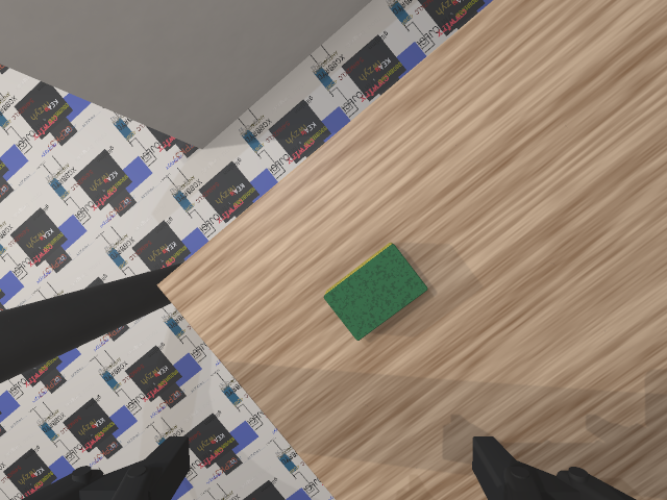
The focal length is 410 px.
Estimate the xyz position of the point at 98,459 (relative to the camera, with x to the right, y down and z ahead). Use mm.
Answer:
(-746, 667, 1314)

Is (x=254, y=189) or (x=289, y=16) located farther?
(x=254, y=189)

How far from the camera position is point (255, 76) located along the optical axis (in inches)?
41.46

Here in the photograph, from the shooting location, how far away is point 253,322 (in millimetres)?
455

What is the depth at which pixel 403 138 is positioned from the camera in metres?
0.429

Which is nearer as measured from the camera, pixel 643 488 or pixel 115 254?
pixel 643 488

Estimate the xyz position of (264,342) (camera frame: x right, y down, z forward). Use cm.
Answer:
(-7.6, 10.2, 45.6)

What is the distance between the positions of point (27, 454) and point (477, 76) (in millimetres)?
1670

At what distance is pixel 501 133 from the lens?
1.387 ft

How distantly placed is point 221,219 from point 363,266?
89.7 centimetres

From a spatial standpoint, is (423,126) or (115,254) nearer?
(423,126)

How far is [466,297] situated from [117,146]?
116.6 cm

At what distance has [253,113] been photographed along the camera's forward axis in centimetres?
119.4

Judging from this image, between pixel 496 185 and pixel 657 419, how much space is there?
0.301 meters

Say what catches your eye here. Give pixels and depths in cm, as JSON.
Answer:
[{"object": "sponge", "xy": [374, 291], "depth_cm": 41.3}]

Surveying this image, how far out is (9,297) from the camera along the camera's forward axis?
1286 mm

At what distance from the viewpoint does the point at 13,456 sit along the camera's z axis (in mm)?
1331

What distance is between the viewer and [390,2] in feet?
3.762
